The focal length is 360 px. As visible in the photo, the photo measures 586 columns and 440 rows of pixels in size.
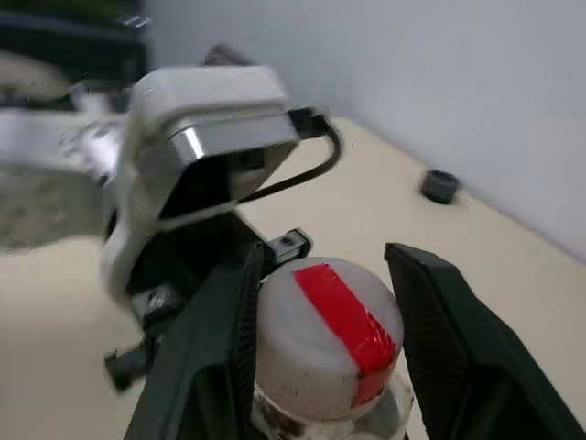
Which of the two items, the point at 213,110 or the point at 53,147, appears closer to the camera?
the point at 213,110

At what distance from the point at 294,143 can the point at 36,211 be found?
0.453ft

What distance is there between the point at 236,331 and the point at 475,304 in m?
0.046

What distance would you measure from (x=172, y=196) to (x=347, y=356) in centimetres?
6.9

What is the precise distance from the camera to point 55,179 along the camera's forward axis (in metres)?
0.166

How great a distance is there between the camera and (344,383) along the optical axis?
0.256ft

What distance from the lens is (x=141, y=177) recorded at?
11.5 cm

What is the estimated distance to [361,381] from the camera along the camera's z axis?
7.9 centimetres

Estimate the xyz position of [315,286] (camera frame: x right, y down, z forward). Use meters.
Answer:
(0.007, 0.017, 0.092)

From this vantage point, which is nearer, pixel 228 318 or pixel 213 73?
pixel 228 318

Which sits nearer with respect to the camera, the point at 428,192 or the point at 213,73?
the point at 213,73

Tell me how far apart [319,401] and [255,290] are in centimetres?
2.9

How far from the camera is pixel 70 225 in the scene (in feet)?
0.607

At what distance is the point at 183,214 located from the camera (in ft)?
0.446

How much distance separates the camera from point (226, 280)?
0.079 m

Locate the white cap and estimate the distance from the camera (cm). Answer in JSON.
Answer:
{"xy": [327, 335], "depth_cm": 8.2}

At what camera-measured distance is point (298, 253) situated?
0.173 m

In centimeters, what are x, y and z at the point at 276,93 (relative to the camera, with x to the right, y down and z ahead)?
(-0.4, -4.1, 11.8)
